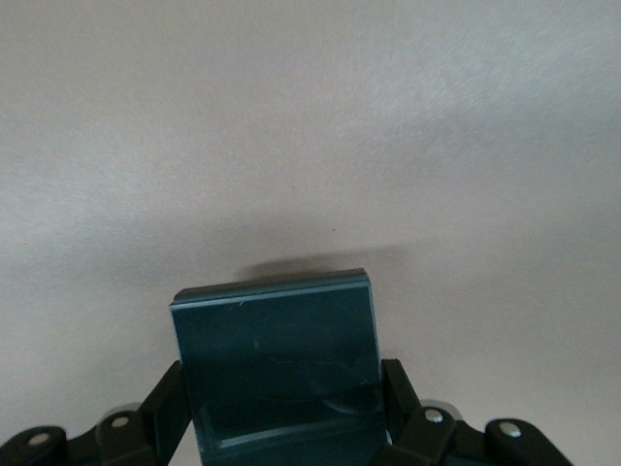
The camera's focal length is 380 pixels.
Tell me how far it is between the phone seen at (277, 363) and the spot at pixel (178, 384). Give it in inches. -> 1.4 inches
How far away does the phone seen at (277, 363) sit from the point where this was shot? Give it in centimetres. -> 13.8 centimetres
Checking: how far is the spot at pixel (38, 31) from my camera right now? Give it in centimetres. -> 15.8 centimetres
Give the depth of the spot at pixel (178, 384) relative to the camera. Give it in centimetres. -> 13.4 centimetres
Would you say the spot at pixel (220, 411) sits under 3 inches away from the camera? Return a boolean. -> False
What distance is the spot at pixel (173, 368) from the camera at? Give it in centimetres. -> 14.3 centimetres
